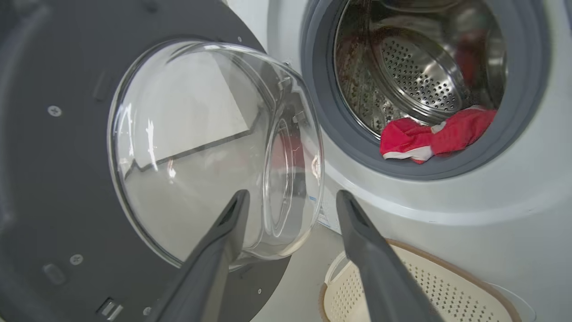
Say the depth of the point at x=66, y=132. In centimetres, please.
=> The camera is 15.0 cm from the point at x=66, y=132.
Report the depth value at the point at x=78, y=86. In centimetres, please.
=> 15.6 cm or so.
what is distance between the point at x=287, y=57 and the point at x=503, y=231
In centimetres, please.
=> Roughly 43.2 cm.
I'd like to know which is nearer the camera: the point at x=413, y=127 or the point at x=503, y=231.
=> The point at x=503, y=231, I think.
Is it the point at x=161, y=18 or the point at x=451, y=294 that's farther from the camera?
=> That would be the point at x=451, y=294.
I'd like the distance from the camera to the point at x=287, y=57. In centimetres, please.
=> About 41.2 cm.
